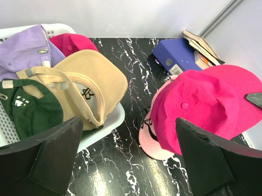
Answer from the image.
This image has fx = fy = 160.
How far is the dark green hat at (x=31, y=112) from me, looking through this camera? No need to be exact.
Answer:
about 14 inches
Need the left-right offset of the dark green hat at (x=31, y=112) wrt the fingertips. No need to be exact.
Answer:
9 inches left
